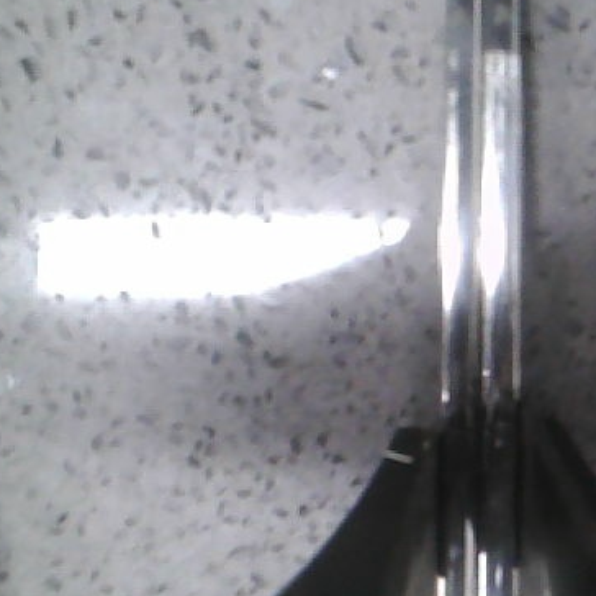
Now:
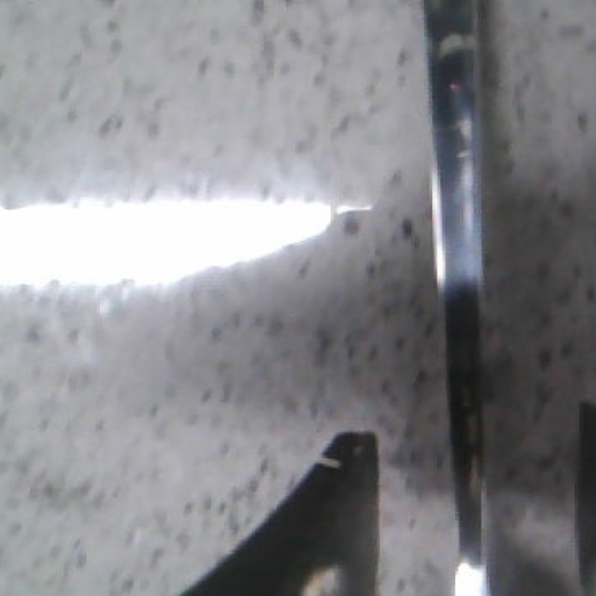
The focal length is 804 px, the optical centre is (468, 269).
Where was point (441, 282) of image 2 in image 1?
moved
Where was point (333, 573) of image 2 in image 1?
on the gripper
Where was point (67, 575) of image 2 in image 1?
out of view
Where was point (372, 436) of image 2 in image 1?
on the gripper
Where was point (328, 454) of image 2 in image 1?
on the gripper
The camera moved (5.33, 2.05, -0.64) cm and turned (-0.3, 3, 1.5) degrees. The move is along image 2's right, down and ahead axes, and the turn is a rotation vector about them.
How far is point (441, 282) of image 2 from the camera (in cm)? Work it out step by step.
In image 1: it moved, so can't triangulate
Depth by eye ≈ 13.0 cm
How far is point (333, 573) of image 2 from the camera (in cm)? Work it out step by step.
In image 1: it moves with the camera, so can't triangulate
Depth by eye ≈ 8.2 cm
